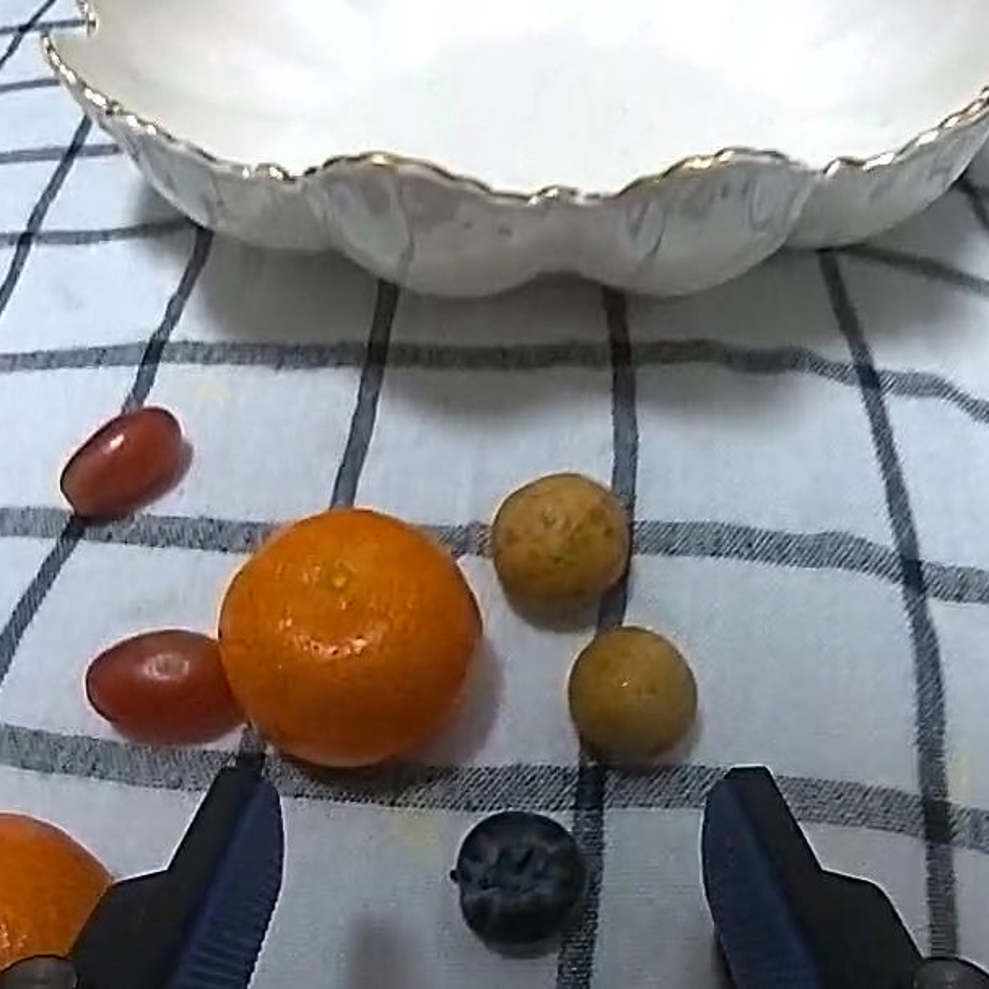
Which horizontal direction in the frame leads the checked cloth near [986, 555] to the white scalloped bowl near [472, 56]?
Answer:
Left.
The white scalloped bowl near [472, 56] doesn't move. Which direction in the frame, up or down, does the dark blueberry near [518, 872] have to travel to reach it?
Answer:
Up.
Relative to the checked cloth near [986, 555], which way is the dark blueberry near [518, 872] in the photo: right or left?
Answer:
Left.
Is the dark blueberry near [518, 872] narrower than 0.01 meters or not? Yes or no?
Answer:
No.
